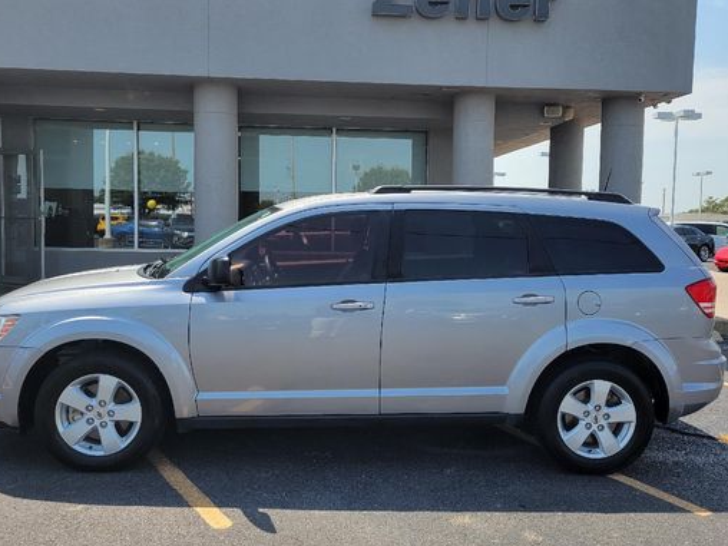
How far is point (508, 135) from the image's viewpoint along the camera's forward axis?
1592 centimetres

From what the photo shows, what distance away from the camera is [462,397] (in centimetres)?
464

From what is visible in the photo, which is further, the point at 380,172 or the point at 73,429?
the point at 380,172

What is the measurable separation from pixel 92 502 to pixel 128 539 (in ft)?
1.84

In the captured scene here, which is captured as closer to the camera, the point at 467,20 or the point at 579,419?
the point at 579,419

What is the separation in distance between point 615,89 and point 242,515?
9474mm

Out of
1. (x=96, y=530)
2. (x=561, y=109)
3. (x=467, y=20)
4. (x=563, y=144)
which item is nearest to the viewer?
(x=96, y=530)

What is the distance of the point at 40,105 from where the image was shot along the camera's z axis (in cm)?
1214

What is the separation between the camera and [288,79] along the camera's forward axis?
10.6m

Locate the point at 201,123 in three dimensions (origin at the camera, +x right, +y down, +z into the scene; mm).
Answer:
(-2578, -2366, 11075)

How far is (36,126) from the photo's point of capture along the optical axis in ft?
45.0

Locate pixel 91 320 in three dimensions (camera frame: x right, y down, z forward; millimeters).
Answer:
(-1717, 296, 4440)

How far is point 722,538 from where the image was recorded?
388 cm

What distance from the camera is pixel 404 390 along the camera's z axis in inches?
181

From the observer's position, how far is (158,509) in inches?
161

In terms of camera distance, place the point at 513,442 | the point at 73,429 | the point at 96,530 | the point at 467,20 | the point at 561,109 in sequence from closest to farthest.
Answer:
the point at 96,530 → the point at 73,429 → the point at 513,442 → the point at 467,20 → the point at 561,109

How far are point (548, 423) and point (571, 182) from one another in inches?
445

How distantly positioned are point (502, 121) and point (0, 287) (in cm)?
1002

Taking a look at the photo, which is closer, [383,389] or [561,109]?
[383,389]

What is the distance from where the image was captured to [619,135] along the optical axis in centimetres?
1165

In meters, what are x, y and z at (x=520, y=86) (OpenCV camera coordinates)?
(2.47, -2.94, 10.93)

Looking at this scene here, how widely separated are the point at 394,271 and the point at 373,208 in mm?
477

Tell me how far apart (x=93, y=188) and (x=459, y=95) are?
746 centimetres
